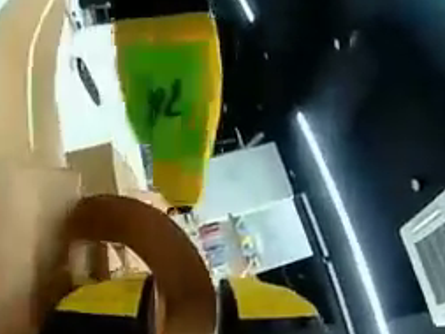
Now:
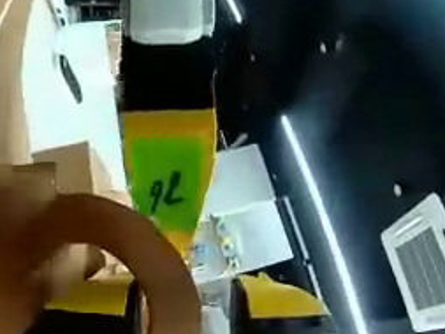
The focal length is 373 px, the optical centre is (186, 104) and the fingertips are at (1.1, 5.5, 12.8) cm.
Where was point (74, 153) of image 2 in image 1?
[99, 154]
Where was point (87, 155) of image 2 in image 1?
[110, 156]
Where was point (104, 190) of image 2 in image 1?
[127, 189]
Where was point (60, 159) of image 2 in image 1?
[86, 159]
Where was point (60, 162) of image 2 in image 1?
[86, 162]
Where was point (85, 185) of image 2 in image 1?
[109, 185]
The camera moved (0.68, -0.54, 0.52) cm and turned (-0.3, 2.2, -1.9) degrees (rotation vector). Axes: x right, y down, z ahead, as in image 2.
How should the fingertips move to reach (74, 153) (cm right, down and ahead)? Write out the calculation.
In image 1: (99, 154)
Lens distortion: small
With the camera's turn undone = (99, 154) rotated by (0.3, -2.2, 1.9) degrees = (82, 149)
Shift in x = 82 − 74 = 8 px, too small to triangulate
Estimated depth ≈ 31.3 cm
Right of the camera ≈ -9.8 cm
Down from the camera ≈ 4.3 cm
Offset = (right, down, depth) − fingertips = (-9.8, 4.3, 31.3) − (1.1, 5.5, 12.8) = (-10.9, -1.2, 18.5) cm
Between the fingers? no
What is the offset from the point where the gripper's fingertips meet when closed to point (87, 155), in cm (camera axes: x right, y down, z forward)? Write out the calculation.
In image 1: (110, 156)
Lens distortion: small
With the camera's turn undone = (110, 156) rotated by (0.3, -2.2, 1.9) degrees = (93, 152)
Shift in x = 93 − 87 = 6 px, too small to triangulate
Estimated depth ≈ 31.1 cm
Right of the camera ≈ -8.6 cm
Down from the camera ≈ 4.4 cm
Offset = (right, down, depth) − fingertips = (-8.6, 4.4, 31.1) − (1.1, 5.5, 12.8) = (-9.7, -1.1, 18.3) cm
Between the fingers? no
